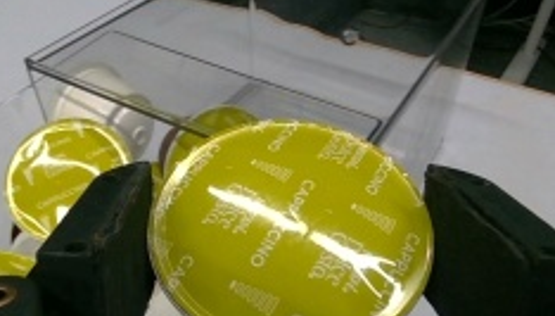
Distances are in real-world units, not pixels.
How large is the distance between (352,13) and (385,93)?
0.062m

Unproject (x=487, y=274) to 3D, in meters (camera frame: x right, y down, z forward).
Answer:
(0.032, 0.018, 0.079)

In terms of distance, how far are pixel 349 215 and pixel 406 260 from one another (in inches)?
0.48

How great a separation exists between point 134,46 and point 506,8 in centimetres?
170.8

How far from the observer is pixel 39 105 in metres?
0.227

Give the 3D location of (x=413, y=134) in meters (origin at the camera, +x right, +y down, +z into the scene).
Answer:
(0.063, -0.011, 0.247)

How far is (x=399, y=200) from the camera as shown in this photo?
96 millimetres

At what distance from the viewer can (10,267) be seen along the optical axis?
0.612 feet

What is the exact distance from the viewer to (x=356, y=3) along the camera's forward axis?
0.334 m

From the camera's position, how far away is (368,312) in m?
0.083

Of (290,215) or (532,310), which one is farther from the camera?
(290,215)

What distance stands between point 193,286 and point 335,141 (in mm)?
39

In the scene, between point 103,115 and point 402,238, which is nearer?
point 402,238

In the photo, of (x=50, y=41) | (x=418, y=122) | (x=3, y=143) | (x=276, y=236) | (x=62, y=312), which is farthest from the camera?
(x=50, y=41)

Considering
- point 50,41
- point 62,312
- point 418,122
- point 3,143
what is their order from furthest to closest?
1. point 50,41
2. point 418,122
3. point 3,143
4. point 62,312

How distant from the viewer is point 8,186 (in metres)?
0.194

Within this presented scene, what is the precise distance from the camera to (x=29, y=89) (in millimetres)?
222

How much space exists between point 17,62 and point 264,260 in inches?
16.64

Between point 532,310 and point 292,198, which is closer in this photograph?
point 532,310

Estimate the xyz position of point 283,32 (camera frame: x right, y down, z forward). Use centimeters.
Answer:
(0.4, -8.9, 37.2)

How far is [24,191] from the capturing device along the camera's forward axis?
0.192m

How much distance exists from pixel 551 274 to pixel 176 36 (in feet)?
0.875

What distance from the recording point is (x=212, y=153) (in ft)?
0.325
